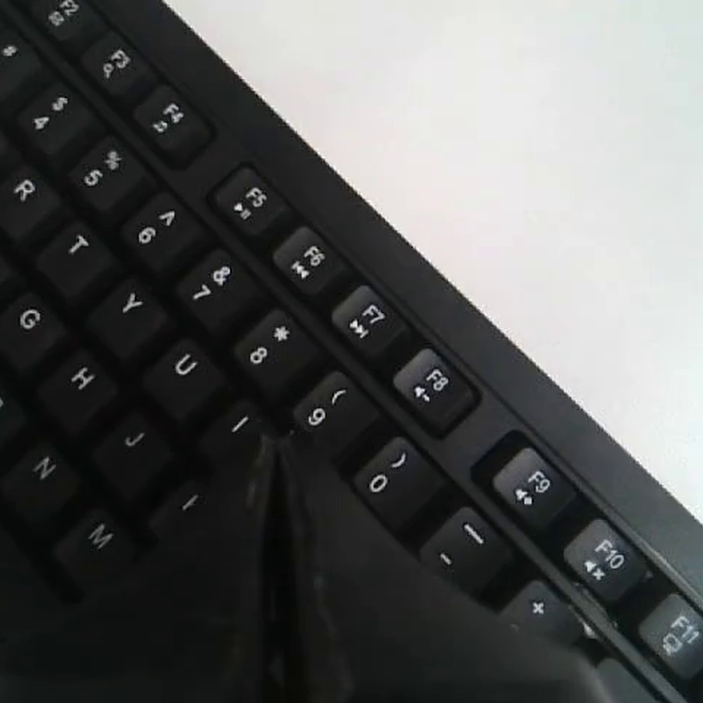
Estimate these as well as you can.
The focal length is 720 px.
Input: Does the ray from the fingers go within 1.2 inches of the keyboard near (16, 249)?
Output: Nope.
Input: Would a 6 inches advance of the TCP along its approach vector fall short of the keyboard near (16, 249)?
Output: Nope.
